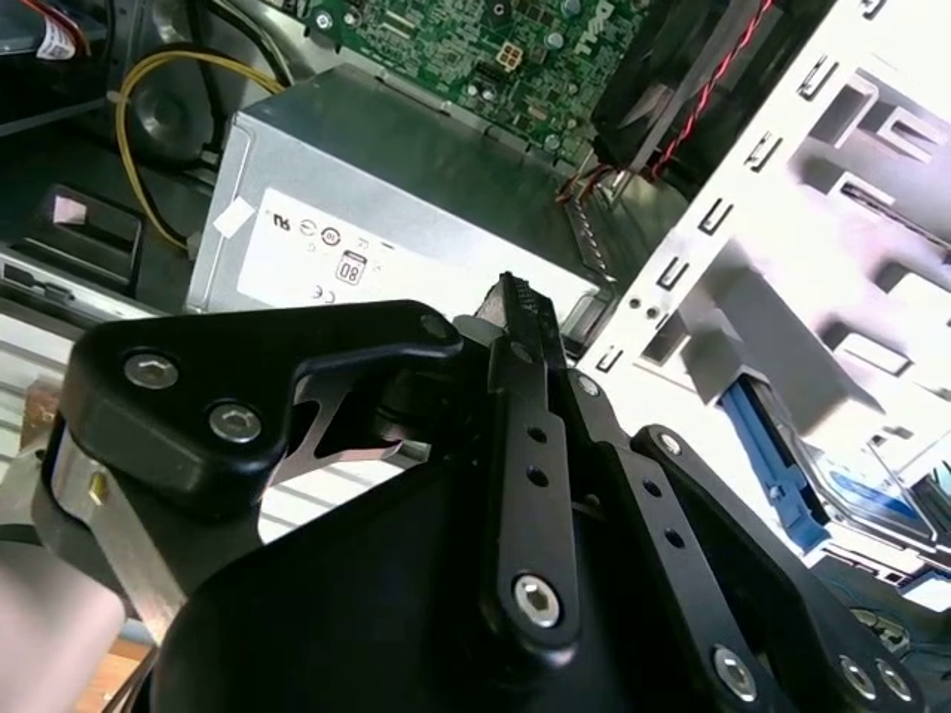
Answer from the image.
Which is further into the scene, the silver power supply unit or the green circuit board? the green circuit board
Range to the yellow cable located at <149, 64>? 27.0 cm
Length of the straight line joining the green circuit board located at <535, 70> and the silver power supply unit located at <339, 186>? 15.8 cm
